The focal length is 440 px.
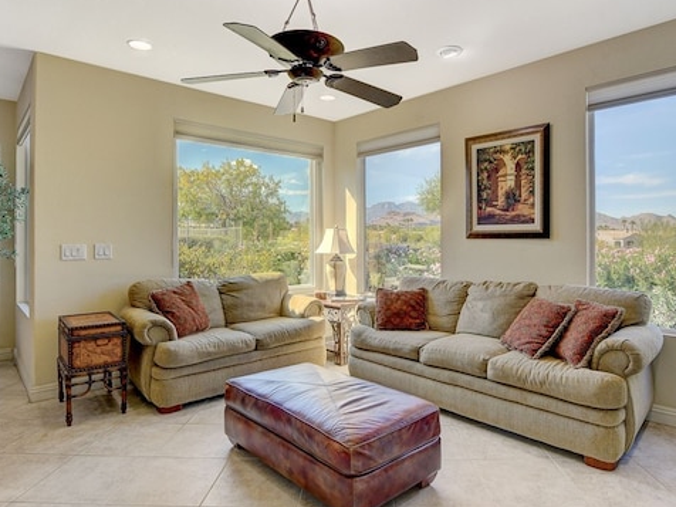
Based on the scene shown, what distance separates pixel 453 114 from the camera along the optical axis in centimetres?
418

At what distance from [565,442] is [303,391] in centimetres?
155

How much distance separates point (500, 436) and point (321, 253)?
2688mm

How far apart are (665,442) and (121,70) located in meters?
4.92

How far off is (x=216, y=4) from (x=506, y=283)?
115 inches

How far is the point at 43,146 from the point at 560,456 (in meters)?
4.25

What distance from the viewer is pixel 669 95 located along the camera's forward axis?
2947 mm

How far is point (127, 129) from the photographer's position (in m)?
3.93

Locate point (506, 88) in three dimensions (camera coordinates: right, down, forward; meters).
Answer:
(1.48, -1.45, 3.75)

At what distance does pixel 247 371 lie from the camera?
148 inches

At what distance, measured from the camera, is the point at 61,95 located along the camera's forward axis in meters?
3.59

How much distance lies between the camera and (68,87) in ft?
11.9

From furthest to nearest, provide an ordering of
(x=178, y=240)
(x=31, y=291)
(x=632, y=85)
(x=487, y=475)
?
(x=178, y=240)
(x=31, y=291)
(x=632, y=85)
(x=487, y=475)

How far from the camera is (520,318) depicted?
3142 mm

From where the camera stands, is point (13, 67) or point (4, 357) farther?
point (4, 357)

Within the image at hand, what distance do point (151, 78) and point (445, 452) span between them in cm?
388

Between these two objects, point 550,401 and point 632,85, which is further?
point 632,85

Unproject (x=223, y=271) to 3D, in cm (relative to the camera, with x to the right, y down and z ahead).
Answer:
(-119, 19, 470)

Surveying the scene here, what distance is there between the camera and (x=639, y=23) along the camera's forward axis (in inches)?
113

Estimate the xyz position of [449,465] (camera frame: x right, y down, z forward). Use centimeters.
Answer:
(64, 120, 254)

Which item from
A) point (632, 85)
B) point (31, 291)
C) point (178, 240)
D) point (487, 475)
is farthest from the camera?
point (178, 240)

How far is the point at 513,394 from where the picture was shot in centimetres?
277
